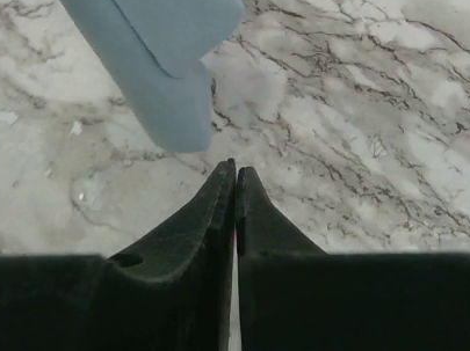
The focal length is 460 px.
Q1. Estimate the straight-line distance from the gripper tips to the light-blue cloth @ (149, 7).
(A) 4 cm (B) 6 cm
A1. (B)

